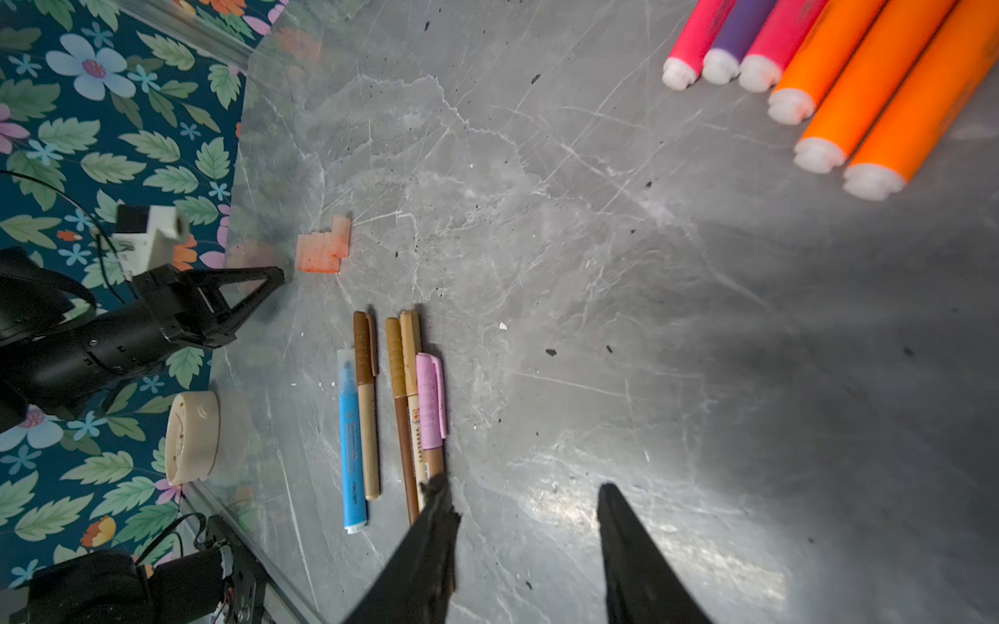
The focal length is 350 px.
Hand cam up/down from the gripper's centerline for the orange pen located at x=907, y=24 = up
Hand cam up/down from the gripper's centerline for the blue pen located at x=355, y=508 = down
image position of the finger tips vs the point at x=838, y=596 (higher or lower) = higher
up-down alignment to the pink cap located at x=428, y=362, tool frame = down by 5.0 cm
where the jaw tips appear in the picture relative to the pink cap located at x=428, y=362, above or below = below
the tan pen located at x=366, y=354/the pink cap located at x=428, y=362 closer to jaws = the pink cap
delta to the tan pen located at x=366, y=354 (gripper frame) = left by 12.4 cm, then down by 7.4 cm, then forward by 17.5 cm
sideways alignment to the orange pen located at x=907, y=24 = right by 11.9 cm
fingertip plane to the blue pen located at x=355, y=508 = 11.1 cm
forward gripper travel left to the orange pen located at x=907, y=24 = 6.9 cm
